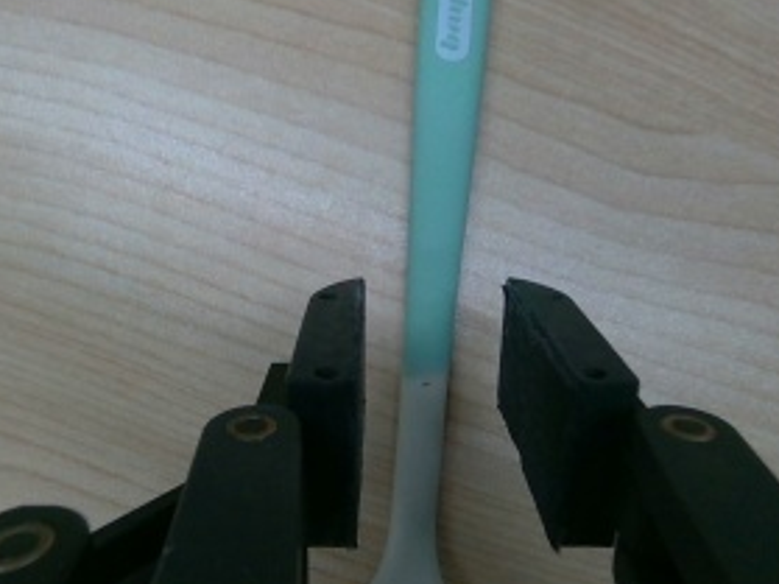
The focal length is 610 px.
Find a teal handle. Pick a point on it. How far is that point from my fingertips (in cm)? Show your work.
Where the fingertips would meet: pixel (432, 325), depth ≈ 11.2 cm
Teal handle: pixel (431, 292), depth ≈ 12.7 cm
Ahead = object depth - fingertip depth = 12.7 - 11.2 = 1.5 cm
Right of the fingertips ≈ 0.1 cm
Down from the fingertips ≈ -0.6 cm
Straight-line distance = √(ahead² + right² + down²) = √(1.5² + 0.1² + (-0.6)²) = 1.6 cm
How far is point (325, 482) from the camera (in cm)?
7.7
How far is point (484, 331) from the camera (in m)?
0.129
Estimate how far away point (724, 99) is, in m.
0.133
